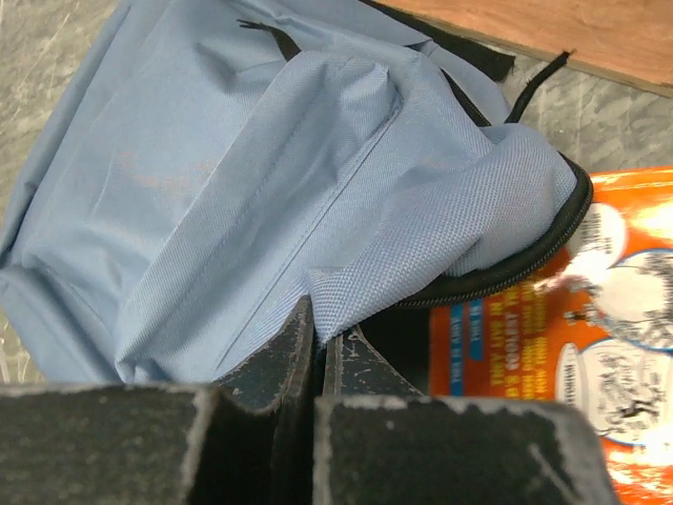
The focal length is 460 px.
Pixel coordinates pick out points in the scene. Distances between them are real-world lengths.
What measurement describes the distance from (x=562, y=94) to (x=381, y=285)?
0.313 metres

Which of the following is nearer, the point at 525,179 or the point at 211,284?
the point at 525,179

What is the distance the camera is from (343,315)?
116mm

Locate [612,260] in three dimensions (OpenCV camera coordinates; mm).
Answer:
(110, 3, 177)

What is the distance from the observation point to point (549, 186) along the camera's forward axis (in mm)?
159

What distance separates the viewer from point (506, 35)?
0.353 m

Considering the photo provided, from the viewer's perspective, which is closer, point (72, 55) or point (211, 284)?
point (211, 284)

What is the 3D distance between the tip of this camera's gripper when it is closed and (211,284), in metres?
0.089

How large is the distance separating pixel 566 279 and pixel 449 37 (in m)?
0.265

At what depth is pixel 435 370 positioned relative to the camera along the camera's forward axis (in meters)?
0.202

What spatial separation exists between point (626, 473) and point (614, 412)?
0.022 meters

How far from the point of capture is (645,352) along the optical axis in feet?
0.552

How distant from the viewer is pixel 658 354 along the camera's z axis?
166mm

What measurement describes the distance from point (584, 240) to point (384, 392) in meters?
0.144

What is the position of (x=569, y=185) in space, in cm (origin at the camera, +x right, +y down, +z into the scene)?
(8.8, -2.5, 16.9)

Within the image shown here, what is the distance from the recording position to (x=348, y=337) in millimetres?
107

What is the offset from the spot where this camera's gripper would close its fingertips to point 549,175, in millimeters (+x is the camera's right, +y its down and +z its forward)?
(78, -46, 9)

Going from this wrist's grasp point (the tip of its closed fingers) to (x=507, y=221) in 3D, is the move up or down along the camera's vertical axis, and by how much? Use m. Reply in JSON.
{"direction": "up", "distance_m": 0.028}

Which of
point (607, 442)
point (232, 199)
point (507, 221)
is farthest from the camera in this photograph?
point (232, 199)

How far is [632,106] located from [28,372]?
576mm

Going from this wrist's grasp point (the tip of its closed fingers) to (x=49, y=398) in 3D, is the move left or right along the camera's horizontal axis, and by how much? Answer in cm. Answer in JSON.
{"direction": "left", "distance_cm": 1.9}

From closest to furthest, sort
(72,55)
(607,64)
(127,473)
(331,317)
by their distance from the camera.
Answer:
(127,473), (331,317), (607,64), (72,55)

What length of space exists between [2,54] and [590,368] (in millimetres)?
594

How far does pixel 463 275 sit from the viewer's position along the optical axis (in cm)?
15.8

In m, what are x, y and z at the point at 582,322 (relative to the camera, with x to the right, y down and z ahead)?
(0.099, 0.028, 0.179)

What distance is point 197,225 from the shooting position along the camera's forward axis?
0.217 metres

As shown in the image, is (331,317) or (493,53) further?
(493,53)
